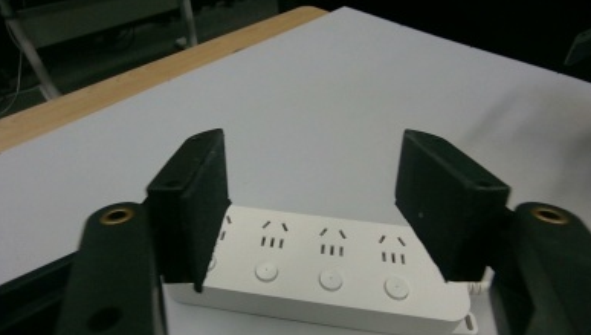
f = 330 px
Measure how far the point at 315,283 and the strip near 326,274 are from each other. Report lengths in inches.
0.4
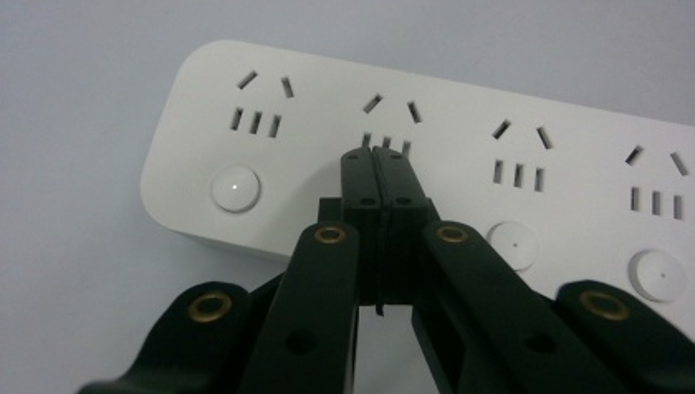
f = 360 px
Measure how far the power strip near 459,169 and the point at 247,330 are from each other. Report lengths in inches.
3.1
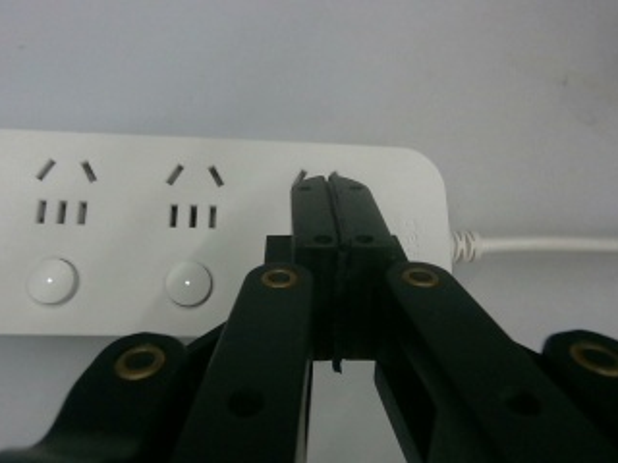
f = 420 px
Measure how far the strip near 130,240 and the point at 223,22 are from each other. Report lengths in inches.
4.5
